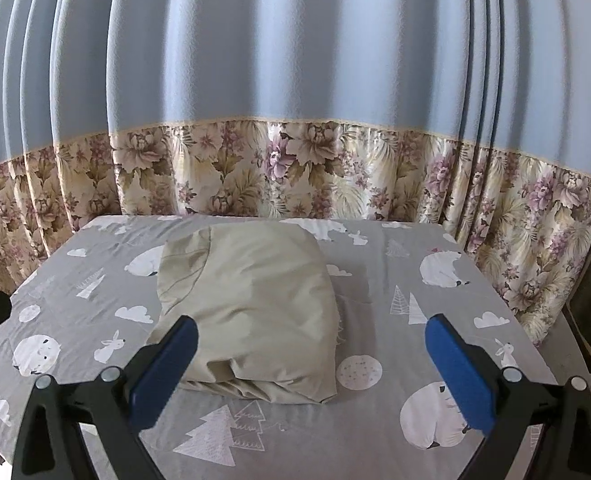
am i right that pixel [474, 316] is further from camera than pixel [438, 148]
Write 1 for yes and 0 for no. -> 0
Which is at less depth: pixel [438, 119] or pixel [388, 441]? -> pixel [388, 441]
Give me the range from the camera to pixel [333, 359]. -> 29.0 centimeters
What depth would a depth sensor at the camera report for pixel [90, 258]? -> 52.0 centimeters
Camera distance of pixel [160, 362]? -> 7.7 centimeters
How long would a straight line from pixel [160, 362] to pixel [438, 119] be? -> 77.3 centimeters
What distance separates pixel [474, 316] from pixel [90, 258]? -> 79.9 centimeters
